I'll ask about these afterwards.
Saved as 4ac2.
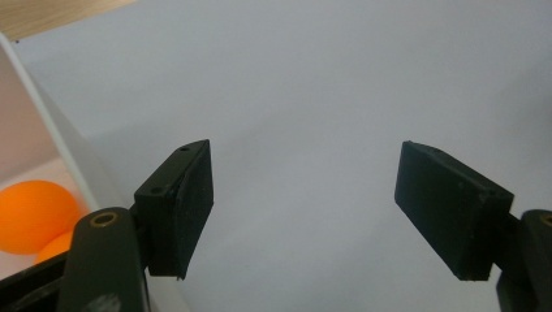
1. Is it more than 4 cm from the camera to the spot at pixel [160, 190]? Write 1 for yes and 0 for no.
1
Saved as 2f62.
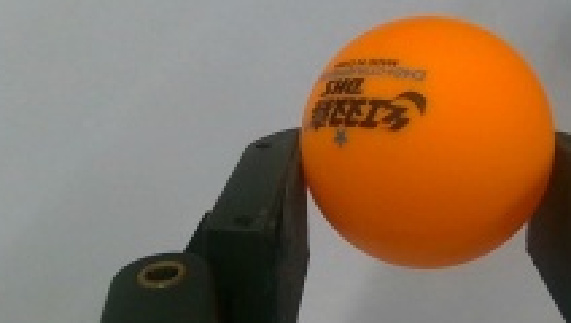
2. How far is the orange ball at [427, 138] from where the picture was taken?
Looks like 7.1 cm.
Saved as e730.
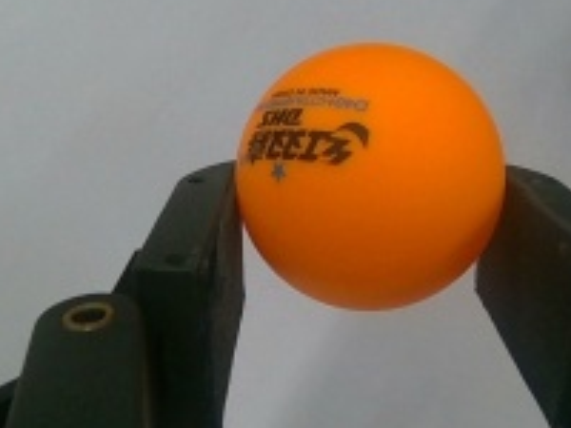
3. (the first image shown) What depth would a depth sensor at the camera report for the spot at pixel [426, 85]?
I'd say 27.8 cm.
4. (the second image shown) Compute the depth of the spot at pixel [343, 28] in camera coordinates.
I'd say 24.9 cm.
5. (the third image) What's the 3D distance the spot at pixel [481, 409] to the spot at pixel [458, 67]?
~15.2 cm
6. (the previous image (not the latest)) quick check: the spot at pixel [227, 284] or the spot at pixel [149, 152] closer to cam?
It looks like the spot at pixel [227, 284] is nearer.
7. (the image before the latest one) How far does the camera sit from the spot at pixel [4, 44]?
It's roughly 23.2 cm from the lens.
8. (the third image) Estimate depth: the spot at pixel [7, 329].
Estimated at 21.1 cm.
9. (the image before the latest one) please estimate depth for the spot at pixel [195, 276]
Depth: 7.0 cm.
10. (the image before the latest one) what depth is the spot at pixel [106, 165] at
21.3 cm.
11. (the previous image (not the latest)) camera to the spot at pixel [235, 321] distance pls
Close to 7.5 cm.
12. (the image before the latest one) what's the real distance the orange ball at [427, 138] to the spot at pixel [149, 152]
About 15.9 cm apart.
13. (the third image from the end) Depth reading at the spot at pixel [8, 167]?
About 17.6 cm from the camera.
